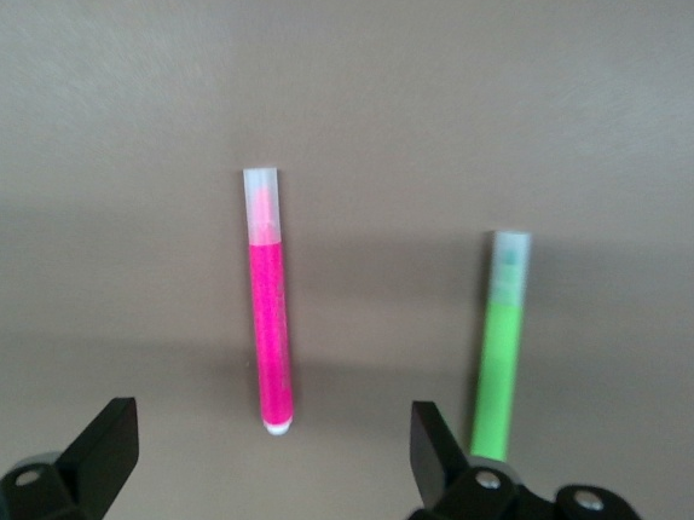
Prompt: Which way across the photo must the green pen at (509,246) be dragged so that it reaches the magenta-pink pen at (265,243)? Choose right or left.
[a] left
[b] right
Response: a

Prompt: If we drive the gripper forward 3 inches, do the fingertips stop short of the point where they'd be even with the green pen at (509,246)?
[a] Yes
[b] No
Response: b

